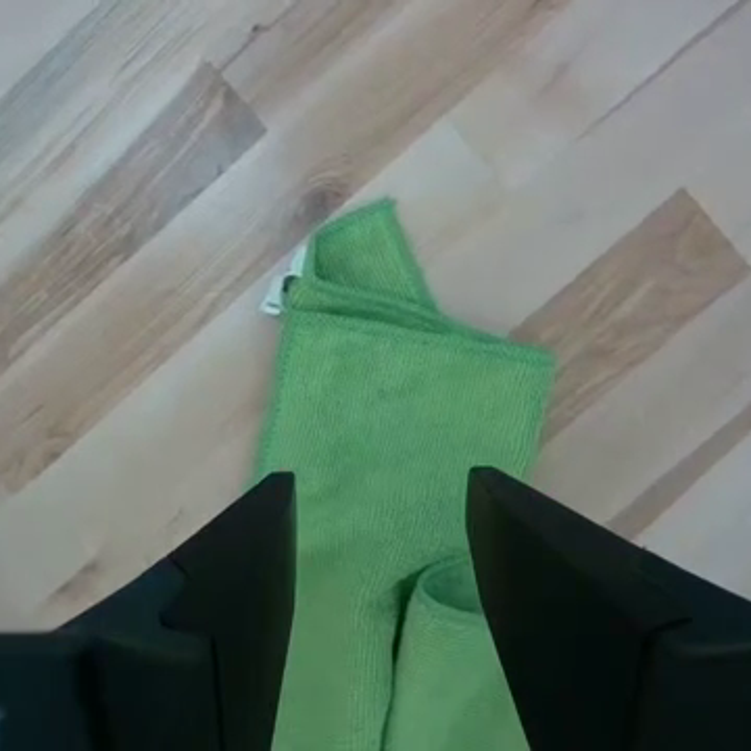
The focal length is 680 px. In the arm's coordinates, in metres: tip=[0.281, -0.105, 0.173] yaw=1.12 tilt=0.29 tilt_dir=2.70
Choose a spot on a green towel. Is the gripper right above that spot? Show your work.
Green towel: pixel (407, 397)
Spot straight below the gripper: (343, 404)
Offset right in the image ≈ 0.026 m
Offset up in the image ≈ 0.003 m
Image right, in the arm's axes = (cos(yaw), sin(yaw)) = (cos(1.12), sin(1.12)) = (0.436, 0.900)
Image up, in the arm's axes = (-sin(yaw), cos(yaw)) = (-0.900, 0.436)
Move = offset right × image right + offset up × image up = 0.026 × (0.436, 0.900) + 0.003 × (-0.900, 0.436) = (0.009, 0.025) m
Goal = tip + move = (0.281, -0.105) + (0.009, 0.025) = (0.290, -0.080) m
Distance to move = √(0.009² + 0.025²) = 0.027 m
Lined up (within 0.02 m)? 0.027 ≥ 0.02, so no
